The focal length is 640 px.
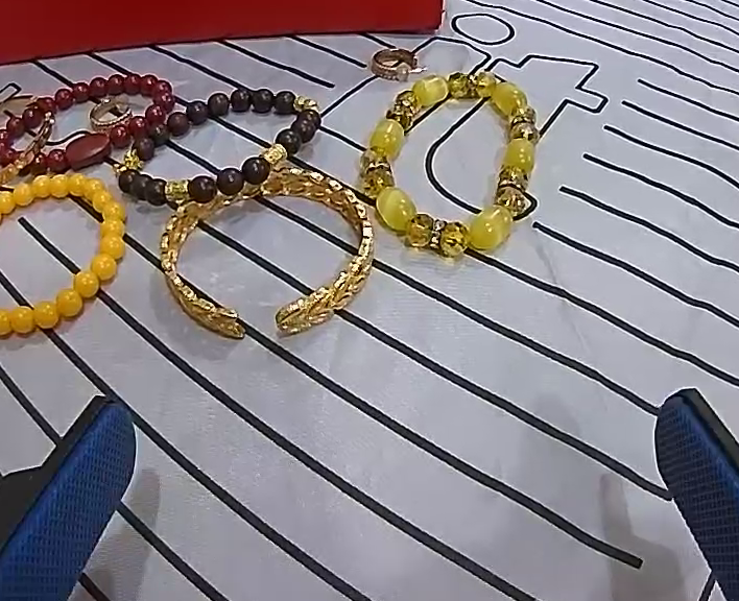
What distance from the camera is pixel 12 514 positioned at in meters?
0.077

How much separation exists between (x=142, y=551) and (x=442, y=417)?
74 millimetres

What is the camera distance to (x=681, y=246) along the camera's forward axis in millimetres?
172

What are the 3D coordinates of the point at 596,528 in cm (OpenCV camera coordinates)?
(4.8, 5.0, 12.7)

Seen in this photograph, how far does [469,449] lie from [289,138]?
0.105 metres

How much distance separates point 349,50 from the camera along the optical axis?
23.9 centimetres

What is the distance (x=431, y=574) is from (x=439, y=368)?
0.050 meters

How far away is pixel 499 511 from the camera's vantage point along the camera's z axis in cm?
13.1

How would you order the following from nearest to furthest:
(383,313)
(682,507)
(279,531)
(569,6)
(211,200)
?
1. (682,507)
2. (279,531)
3. (383,313)
4. (211,200)
5. (569,6)

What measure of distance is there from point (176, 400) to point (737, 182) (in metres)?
0.182

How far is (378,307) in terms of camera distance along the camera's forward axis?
0.166 metres

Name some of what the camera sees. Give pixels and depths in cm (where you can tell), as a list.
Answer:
- pale yellow crystal bracelet [517, 159]
- yellow bead bracelet [113, 241]
- dark red bead bracelet [153, 96]
- gold cuff [362, 245]: 16.9 cm

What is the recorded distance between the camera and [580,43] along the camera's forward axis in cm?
24.0

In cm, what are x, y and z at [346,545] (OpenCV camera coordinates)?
(-0.5, 5.1, 12.9)

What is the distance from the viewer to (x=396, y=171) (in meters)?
0.197

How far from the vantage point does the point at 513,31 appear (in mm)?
246

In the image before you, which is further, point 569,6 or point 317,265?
point 569,6

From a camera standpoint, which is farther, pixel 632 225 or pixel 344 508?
pixel 632 225
